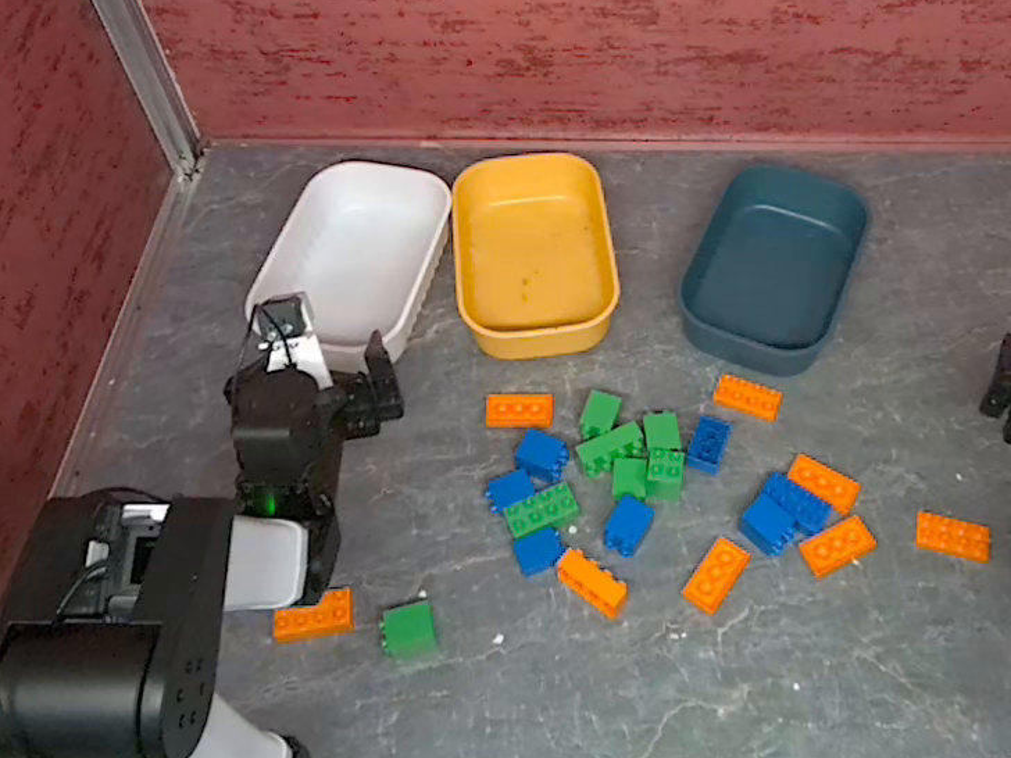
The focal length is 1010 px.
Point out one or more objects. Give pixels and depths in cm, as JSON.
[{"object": "blue lego", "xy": [539, 453], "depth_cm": 95.9}, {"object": "blue lego pair", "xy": [781, 512], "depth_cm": 91.3}, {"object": "blue lego", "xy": [713, 436], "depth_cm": 97.2}, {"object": "white rectangular container", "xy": [360, 242], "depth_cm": 114.9}, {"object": "orange lego", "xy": [588, 579], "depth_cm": 87.2}, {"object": "blue lego", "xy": [533, 556], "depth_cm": 90.9}]
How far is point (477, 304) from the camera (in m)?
1.088
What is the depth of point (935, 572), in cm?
90.5
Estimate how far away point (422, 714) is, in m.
0.824
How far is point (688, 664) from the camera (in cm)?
85.3
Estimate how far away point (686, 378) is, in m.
1.035
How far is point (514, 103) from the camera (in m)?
1.227
